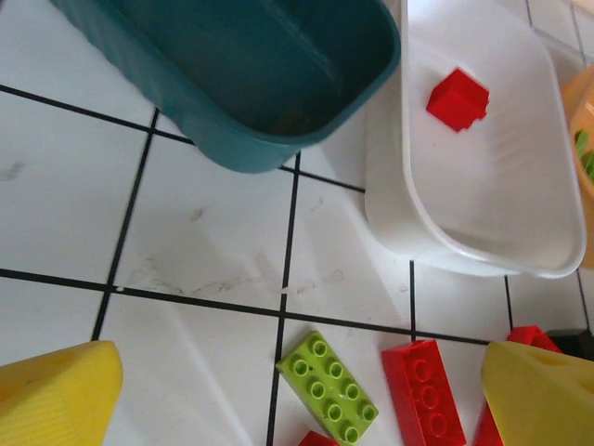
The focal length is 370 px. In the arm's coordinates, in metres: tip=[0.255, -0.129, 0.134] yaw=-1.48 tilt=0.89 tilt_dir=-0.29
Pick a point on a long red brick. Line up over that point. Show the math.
Long red brick: at (422, 390)
Spot straight below the gripper: (205, 358)
Gap right in the picture ≈ 0.130 m
Gap up in the picture ≈ -0.020 m
Picture right, in the arm's axes = (cos(yaw), sin(yaw)) = (cos(-1.48), sin(-1.48)) = (0.091, -0.996)
Picture up, in the arm's axes = (-sin(yaw), cos(yaw)) = (0.996, 0.091)
Move = gap right × picture right + gap up × picture up = 0.130 × (0.091, -0.996) + (-0.020) × (0.996, 0.091) = (-0.008, -0.131) m
New position = tip + move = (0.255, -0.129) + (-0.008, -0.131) = (0.247, -0.260) m
Length of the move = √((-0.008)² + (-0.131)²) = 0.131 m
Lined up already (within 0.02 m)? 0.131 ≥ 0.02, so no
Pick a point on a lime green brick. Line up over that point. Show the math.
Lime green brick: at (327, 388)
Spot straight below the gripper: (205, 358)
Gap right in the picture ≈ 0.069 m
Gap up in the picture ≈ -0.017 m
Picture right, in the arm's axes = (cos(yaw), sin(yaw)) = (cos(-1.48), sin(-1.48)) = (0.091, -0.996)
Picture up, in the arm's axes = (-sin(yaw), cos(yaw)) = (0.996, 0.091)
Move = gap right × picture right + gap up × picture up = 0.069 × (0.091, -0.996) + (-0.017) × (0.996, 0.091) = (-0.011, -0.070) m
New position = tip + move = (0.255, -0.129) + (-0.011, -0.070) = (0.244, -0.199) m
Length of the move = √((-0.011)² + (-0.070)²) = 0.071 m
Lined up already (within 0.02 m)? 0.071 ≥ 0.02, so no
